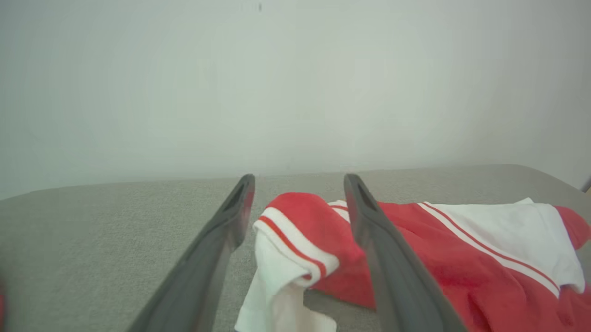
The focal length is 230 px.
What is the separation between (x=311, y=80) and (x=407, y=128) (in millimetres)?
275

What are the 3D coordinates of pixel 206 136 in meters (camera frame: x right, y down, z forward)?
(-0.188, -0.082, 0.453)

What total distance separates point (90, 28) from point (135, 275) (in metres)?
0.40

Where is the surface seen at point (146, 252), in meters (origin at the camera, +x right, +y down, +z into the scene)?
(-0.154, 0.078, 0.219)

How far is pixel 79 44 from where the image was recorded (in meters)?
0.34

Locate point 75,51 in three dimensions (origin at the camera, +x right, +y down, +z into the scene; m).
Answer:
(-0.368, -0.206, 0.339)

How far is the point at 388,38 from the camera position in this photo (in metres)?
0.43

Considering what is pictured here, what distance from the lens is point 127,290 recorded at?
0.607 feet

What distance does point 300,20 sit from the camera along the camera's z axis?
1.273 ft

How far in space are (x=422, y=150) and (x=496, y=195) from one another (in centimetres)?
20.7

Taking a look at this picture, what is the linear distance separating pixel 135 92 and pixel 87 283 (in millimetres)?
336

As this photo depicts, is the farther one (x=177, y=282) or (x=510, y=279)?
(x=510, y=279)

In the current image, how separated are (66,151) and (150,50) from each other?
26.7cm

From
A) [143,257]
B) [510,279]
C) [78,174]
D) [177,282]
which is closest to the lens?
[177,282]

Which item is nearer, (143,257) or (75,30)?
(143,257)

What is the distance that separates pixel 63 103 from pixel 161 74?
0.603ft

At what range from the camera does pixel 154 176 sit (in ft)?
1.54

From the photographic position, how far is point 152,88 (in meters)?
0.39

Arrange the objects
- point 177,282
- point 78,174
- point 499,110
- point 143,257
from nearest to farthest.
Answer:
point 177,282 → point 143,257 → point 78,174 → point 499,110

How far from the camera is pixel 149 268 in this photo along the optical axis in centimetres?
20.5

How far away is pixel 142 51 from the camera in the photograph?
0.36 m

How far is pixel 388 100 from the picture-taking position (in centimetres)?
49.7

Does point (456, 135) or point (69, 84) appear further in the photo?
point (456, 135)
